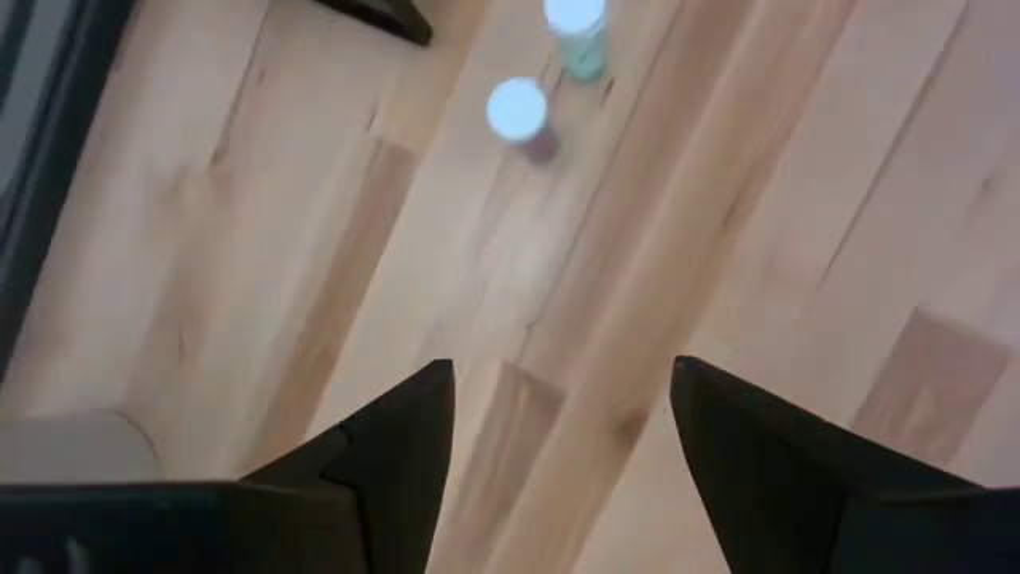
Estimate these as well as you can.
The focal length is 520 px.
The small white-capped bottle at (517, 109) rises 0.06 m from the work surface.
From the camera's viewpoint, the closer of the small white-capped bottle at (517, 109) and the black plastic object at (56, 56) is the small white-capped bottle.
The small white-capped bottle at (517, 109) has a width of 0.02 m.
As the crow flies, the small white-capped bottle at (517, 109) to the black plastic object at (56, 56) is 0.31 m.
